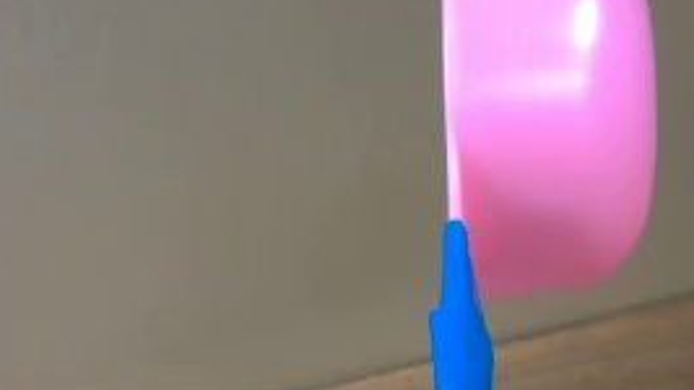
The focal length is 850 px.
Question: How much farther than the surface at (118, 79) is the surface at (92, 308) from the camera (cm)? Format: JSON
Answer: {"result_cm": 13.3}

Question: How much farther than the surface at (352, 162) is the surface at (3, 279) from the camera (cm)? Format: JSON
Answer: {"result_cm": 10.0}

Question: How much farther than the surface at (487, 209) is the surface at (154, 292) from the camera (cm)? Format: JSON
Answer: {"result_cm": 51.4}

Question: The surface at (154, 292) from the surface at (118, 79), distance (cm)? Format: JSON
Answer: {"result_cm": 18.3}

Question: Find the distance between the surface at (385, 188) and the camera. [cm] Format: JSON
Answer: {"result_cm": 56.4}

